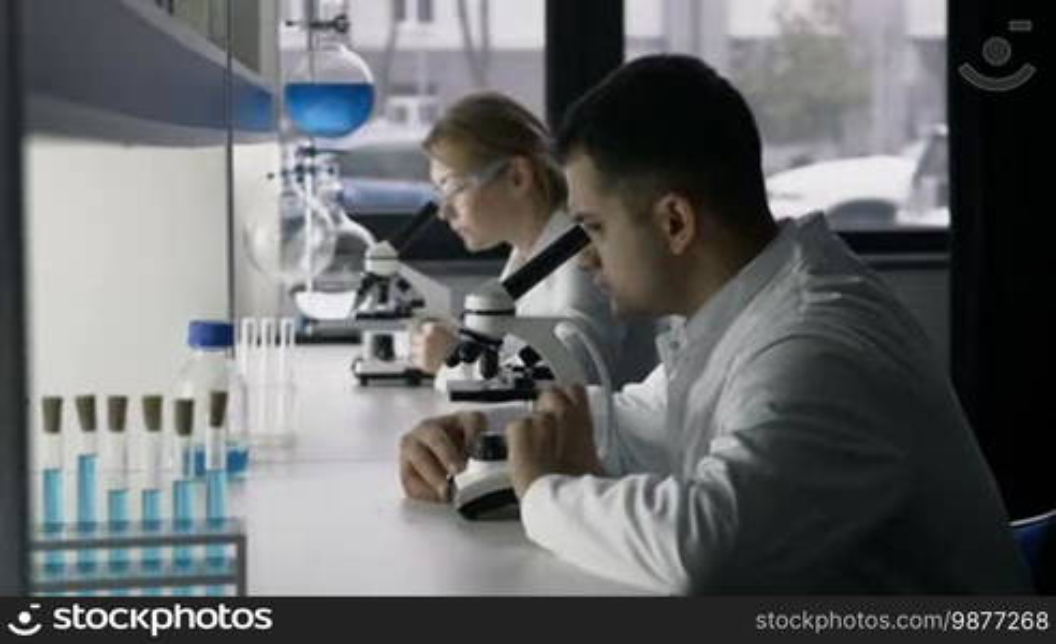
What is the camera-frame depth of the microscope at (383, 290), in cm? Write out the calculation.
Edge pixels: (415, 213), (419, 383)
Real span across the line of sight ~ 27.0 cm
Span in the image = sqrt((419 - 415)**2 + (383 - 213)**2) = 170 px
Focal length ~ 2670 px
Depth = focal length * real span / span in the image = 2670 * 27.0 / 170 = 424.1 cm
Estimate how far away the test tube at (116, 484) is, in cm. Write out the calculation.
Edge pixels: (117, 395), (118, 571)
Real span across the line of sight ~ 15.3 cm
Span in the image = sqrt((118 - 117)**2 + (571 - 395)**2) = 176 px
Depth = focal length * real span / span in the image = 2670 * 15.3 / 176 = 232.1 cm
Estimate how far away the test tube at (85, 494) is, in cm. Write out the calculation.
Edge pixels: (86, 394), (88, 572)
Real span across the line of sight ~ 15.1 cm
Span in the image = sqrt((88 - 86)**2 + (572 - 394)**2) = 178 px
Depth = focal length * real span / span in the image = 2670 * 15.1 / 178 = 226.5 cm
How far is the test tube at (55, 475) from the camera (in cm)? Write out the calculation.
Edge pixels: (51, 395), (55, 577)
Real span across the line of sight ~ 15.2 cm
Span in the image = sqrt((55 - 51)**2 + (577 - 395)**2) = 182 px
Depth = focal length * real span / span in the image = 2670 * 15.2 / 182 = 223.0 cm
